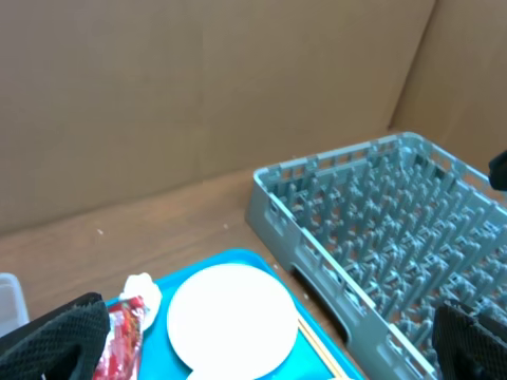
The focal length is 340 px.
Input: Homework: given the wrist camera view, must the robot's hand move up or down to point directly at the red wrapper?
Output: down
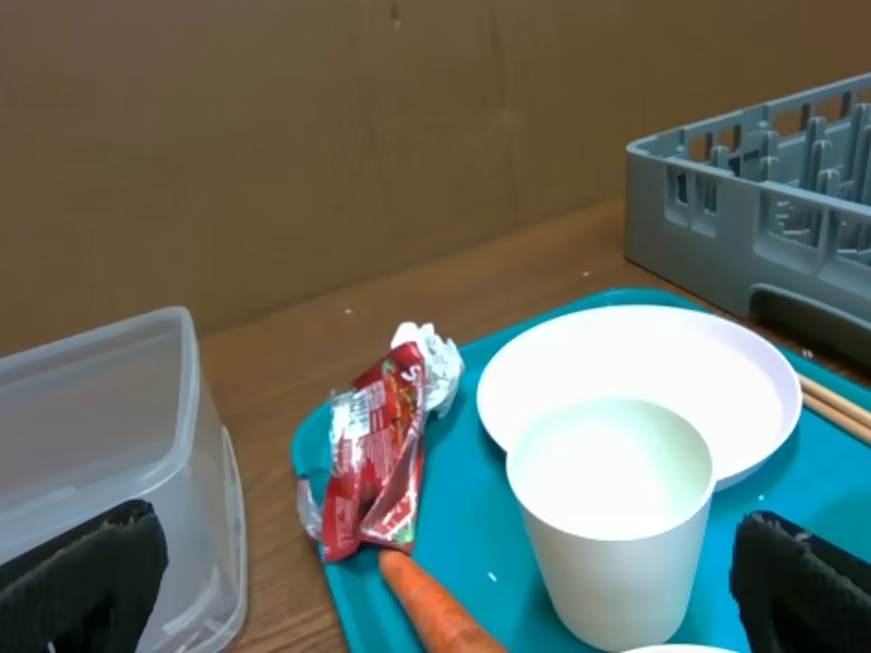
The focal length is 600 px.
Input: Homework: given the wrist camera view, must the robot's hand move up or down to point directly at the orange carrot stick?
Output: down
